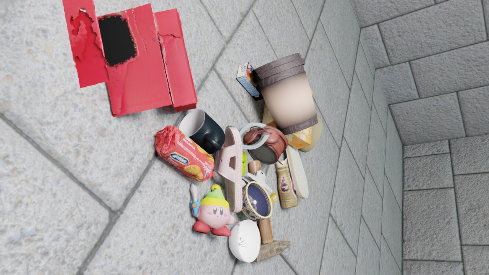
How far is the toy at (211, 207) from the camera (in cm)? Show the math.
Opposite edges: (214, 184), (214, 235)
Actual span across the view ~ 13.0 cm
Span in the image = 235 - 184 = 51 px
Focal length ~ 350 px
Depth = focal length * actual span / span in the image = 350 * 13.0 / 51 = 89.2 cm
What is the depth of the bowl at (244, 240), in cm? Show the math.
Opposite edges: (246, 219), (246, 262)
Actual span across the view ~ 12.1 cm
Span in the image = 262 - 219 = 43 px
Depth = focal length * actual span / span in the image = 350 * 12.1 / 43 = 98.5 cm
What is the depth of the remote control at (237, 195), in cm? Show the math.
Opposite edges: (241, 177), (241, 210)
Actual span across the view ~ 9.7 cm
Span in the image = 210 - 177 = 33 px
Depth = focal length * actual span / span in the image = 350 * 9.7 / 33 = 102.9 cm
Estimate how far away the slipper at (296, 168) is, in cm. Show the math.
Opposite edges: (289, 145), (305, 198)
Actual span across the view ~ 20.8 cm
Span in the image = sqrt((305 - 289)**2 + (198 - 145)**2) = 55 px
Depth = focal length * actual span / span in the image = 350 * 20.8 / 55 = 132.4 cm
